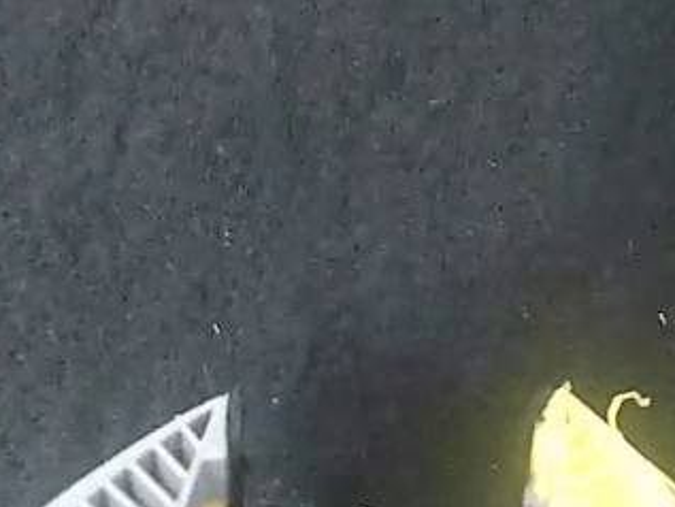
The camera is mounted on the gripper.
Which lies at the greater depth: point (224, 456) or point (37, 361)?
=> Point (37, 361)
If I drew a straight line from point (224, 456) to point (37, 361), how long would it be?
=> About 0.053 metres
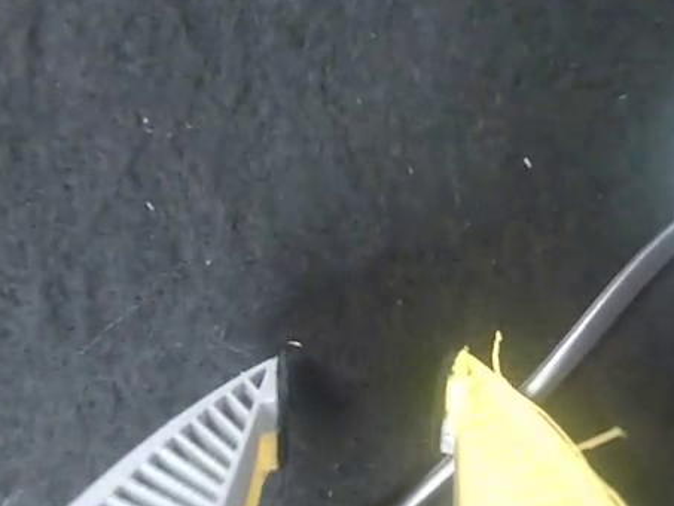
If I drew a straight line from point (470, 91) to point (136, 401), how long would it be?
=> About 0.083 metres
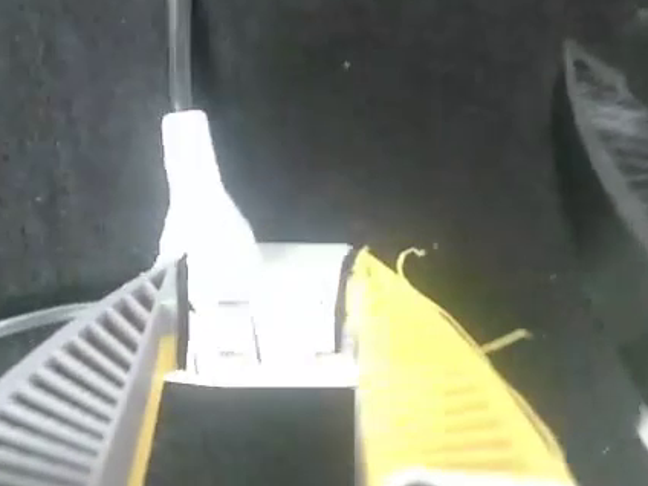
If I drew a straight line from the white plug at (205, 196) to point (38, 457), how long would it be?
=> About 0.071 metres
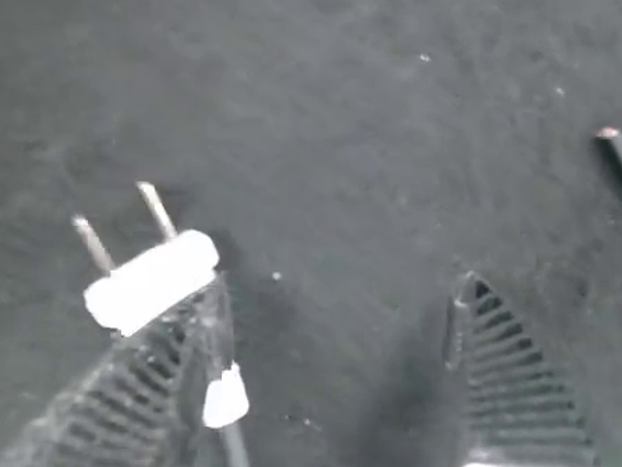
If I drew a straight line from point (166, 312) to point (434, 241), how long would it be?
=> About 0.058 metres
